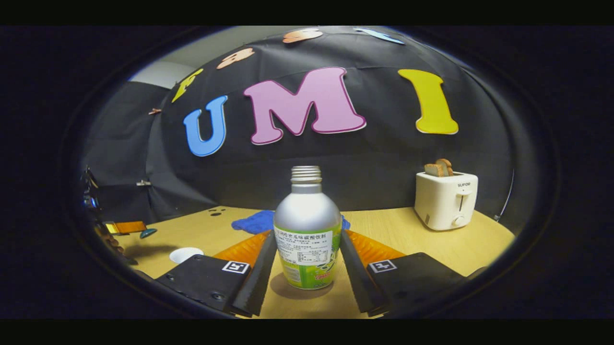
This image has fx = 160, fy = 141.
Input: which one is more distant the point at column 304, row 168 or the point at column 307, row 143
Reply in plain English.
Output: It's the point at column 307, row 143.
Input: I want to know how far the point at column 408, row 91 is from the camera. Reply in plain English.
Output: Its depth is about 32.7 cm.
Input: What distance is the point at column 346, row 247 from the camera at? Reply in plain English.
Output: Somewhere near 10.5 cm.
Input: Which one is farther, camera-wise: the point at column 205, row 193 or the point at column 365, row 248? Reply in plain English.
Output: The point at column 205, row 193 is farther.
Input: Depth of the point at column 314, row 67 from the viewer? Reply in plain English.
Output: Maybe 37.7 cm.
Input: The point at column 408, row 91 and the point at column 314, row 67: distance? Reply in plain English.
Output: Roughly 31.5 cm in a straight line.
Input: Work out how far the point at column 307, row 143 is from the point at column 205, row 193. Reply in plain English.
Output: approx 48.5 cm
Input: I need the actual distance from the point at column 304, row 168 to the point at column 346, row 247, not the on-screen one. Reply in plain English.
Output: Around 8.0 cm, point to point.
